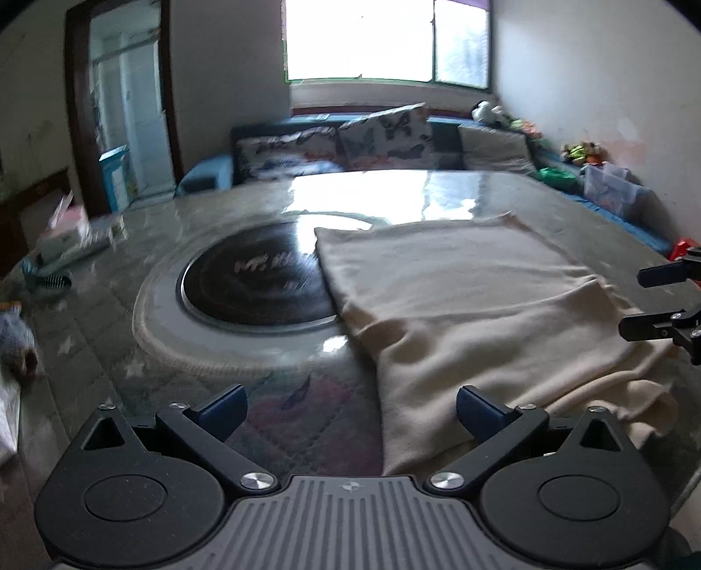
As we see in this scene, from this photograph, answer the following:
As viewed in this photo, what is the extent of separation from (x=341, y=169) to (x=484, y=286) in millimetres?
1761

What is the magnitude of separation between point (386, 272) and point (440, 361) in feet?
0.451

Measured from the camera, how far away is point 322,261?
12.40 inches

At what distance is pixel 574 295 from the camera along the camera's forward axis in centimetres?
23.4

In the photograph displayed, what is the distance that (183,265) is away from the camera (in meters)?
0.333

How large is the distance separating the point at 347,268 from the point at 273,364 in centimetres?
13.2

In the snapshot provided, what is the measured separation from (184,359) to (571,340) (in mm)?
287

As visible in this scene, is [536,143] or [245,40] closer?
[245,40]

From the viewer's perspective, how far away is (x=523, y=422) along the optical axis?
3.39 inches

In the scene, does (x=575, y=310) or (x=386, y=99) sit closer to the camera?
(x=575, y=310)

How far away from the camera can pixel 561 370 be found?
178 mm

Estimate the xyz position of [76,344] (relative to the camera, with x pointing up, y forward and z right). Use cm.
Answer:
(-3.5, 21.8, -25.7)

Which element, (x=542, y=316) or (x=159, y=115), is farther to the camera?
(x=159, y=115)

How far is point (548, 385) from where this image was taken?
16.6 cm

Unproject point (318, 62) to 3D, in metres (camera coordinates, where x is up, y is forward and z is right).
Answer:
(2.140, 2.245, -0.299)

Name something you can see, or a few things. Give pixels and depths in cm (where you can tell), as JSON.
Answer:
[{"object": "cream garment", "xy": [473, 307]}, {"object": "round black cooktop", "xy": [249, 285], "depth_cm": 29.8}, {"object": "bright window", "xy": [363, 39]}]

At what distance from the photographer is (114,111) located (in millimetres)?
2703

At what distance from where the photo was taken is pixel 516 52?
204.4cm
